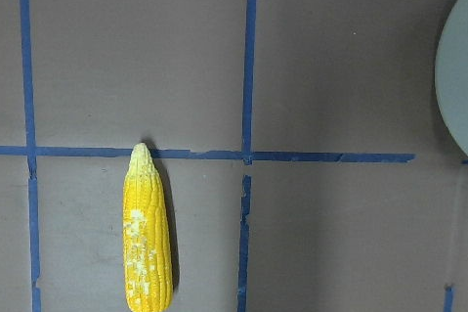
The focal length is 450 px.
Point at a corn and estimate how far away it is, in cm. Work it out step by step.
Location: (145, 232)
Edges: (123, 230), (167, 227)
Span in pixels = √((167 - 123)² + (230 - 227)²) = 44 px
True span ≈ 4.6 cm
Depth = focal length · true span / span in pixels = 450 · 4.6 / 44 = 47.0 cm
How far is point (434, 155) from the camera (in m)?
0.497
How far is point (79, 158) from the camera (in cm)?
50.3
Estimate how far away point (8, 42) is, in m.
0.483
